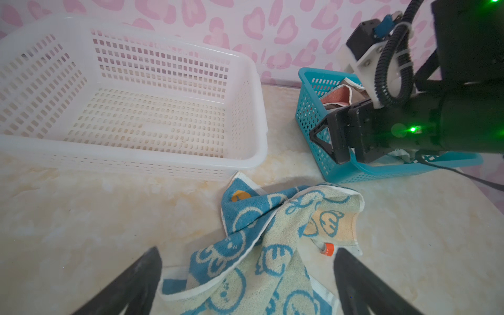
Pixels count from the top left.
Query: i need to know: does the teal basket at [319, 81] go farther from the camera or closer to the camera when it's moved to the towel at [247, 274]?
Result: closer
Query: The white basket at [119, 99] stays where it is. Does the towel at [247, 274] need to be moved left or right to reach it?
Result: left
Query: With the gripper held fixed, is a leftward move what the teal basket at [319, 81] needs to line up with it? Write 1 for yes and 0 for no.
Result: 1
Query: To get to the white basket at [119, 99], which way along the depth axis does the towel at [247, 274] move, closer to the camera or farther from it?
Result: farther
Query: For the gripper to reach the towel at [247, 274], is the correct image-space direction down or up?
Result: down
